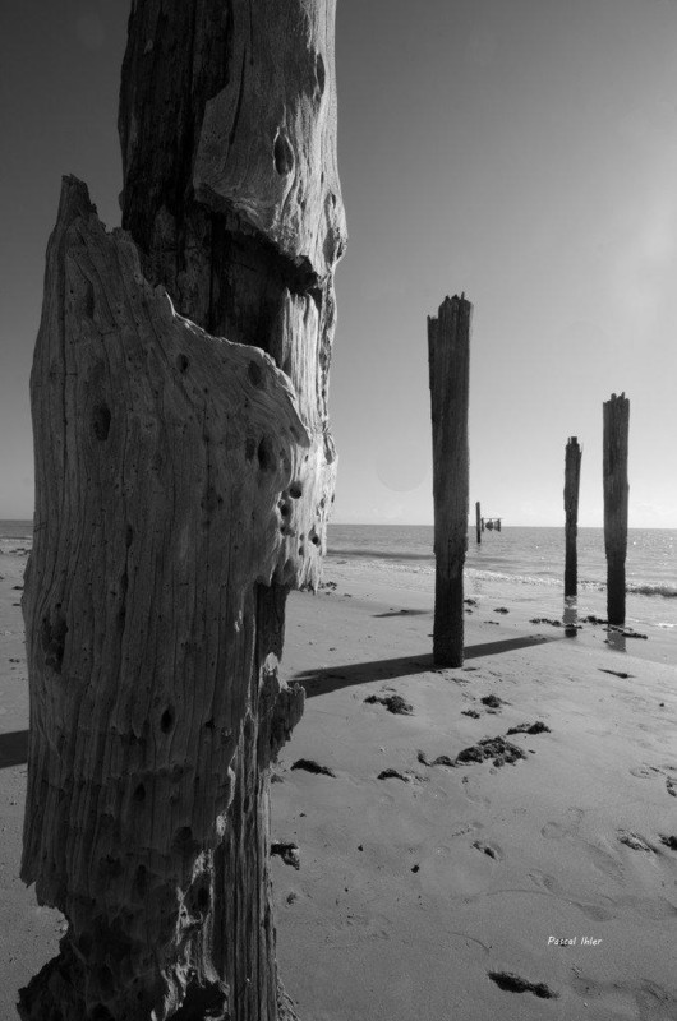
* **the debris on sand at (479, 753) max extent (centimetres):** 70.0
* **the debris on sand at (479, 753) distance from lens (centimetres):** 424.9
